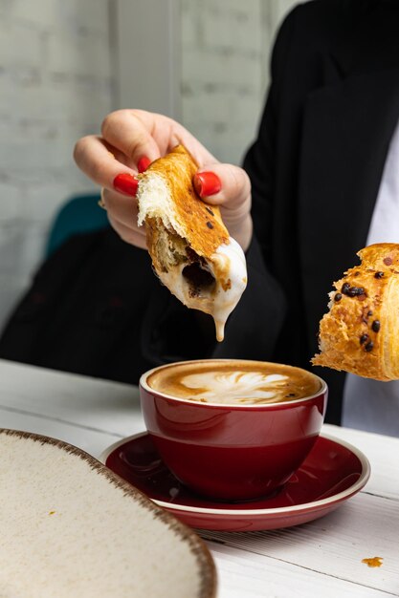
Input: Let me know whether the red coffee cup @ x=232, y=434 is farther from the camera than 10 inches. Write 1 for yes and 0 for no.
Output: 1
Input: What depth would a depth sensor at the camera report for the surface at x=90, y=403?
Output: 34.1 inches
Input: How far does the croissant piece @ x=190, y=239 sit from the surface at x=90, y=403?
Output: 10.3 inches
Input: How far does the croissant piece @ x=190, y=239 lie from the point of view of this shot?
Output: 25.3 inches
